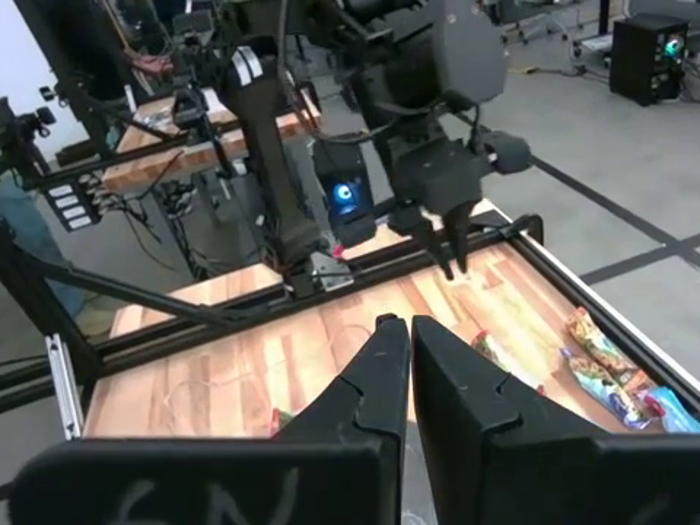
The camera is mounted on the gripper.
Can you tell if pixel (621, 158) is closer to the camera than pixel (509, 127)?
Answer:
Yes
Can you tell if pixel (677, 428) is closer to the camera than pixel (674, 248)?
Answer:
Yes
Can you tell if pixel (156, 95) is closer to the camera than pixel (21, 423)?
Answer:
No
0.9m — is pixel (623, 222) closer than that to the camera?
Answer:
No
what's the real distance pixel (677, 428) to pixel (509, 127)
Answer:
I get 3.23m.
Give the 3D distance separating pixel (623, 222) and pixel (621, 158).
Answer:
approx 0.70m
